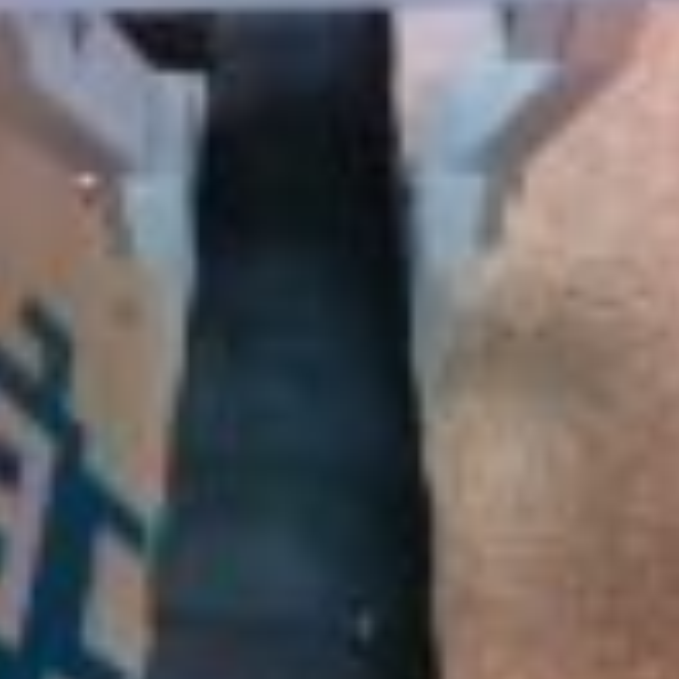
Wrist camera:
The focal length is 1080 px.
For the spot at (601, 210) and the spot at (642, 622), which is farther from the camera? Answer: the spot at (601, 210)
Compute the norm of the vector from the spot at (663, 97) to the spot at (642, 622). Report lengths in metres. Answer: 0.167 meters
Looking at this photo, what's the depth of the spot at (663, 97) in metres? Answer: 0.334 meters
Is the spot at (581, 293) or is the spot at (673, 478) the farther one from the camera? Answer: the spot at (581, 293)
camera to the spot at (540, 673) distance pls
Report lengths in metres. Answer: 0.248 meters
